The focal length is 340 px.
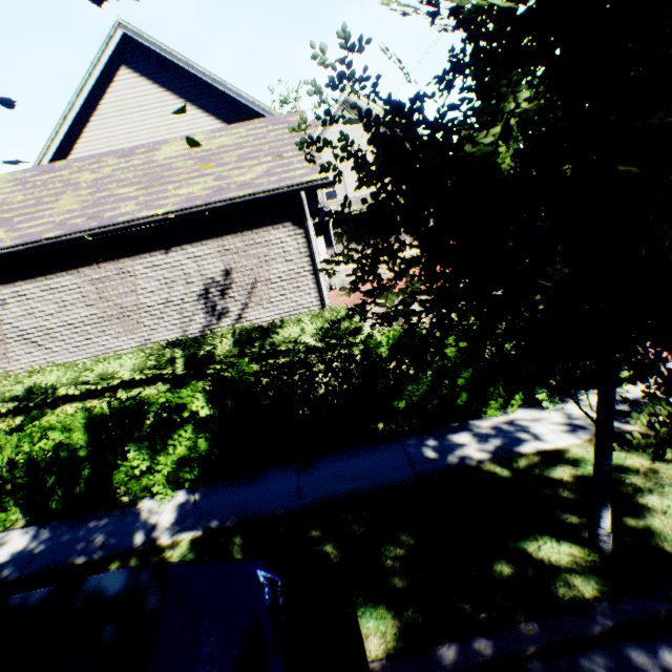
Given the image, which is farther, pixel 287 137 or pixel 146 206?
pixel 287 137

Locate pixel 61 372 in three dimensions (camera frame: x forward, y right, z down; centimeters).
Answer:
(815, -666, 88)

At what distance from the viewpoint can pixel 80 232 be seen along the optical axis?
7789mm

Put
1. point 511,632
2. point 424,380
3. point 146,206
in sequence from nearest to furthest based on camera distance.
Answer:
point 511,632 → point 424,380 → point 146,206

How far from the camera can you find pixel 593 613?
2.90 metres

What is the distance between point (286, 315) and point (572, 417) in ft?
21.4

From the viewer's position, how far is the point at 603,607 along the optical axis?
2936 millimetres

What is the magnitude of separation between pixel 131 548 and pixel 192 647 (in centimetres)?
357

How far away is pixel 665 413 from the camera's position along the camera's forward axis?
2062 mm

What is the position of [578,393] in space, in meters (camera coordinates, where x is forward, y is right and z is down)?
(5.98, 4.31, 1.02)

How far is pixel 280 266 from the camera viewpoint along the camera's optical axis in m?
8.61

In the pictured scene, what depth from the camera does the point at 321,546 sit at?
411cm

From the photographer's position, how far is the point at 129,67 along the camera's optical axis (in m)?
13.3

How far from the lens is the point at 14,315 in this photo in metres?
8.34

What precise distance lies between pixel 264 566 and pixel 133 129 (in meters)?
17.1

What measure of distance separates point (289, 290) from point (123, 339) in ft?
14.8

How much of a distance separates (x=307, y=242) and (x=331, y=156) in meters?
18.6

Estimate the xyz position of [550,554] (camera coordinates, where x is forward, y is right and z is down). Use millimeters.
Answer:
(3447, 2203, 2246)

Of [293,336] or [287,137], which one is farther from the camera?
[287,137]

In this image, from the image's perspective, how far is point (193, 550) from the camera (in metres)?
4.47

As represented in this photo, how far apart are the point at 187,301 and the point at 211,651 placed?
780 cm

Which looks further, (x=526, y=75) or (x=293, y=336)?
(x=293, y=336)

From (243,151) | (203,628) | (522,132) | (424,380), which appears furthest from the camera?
(243,151)
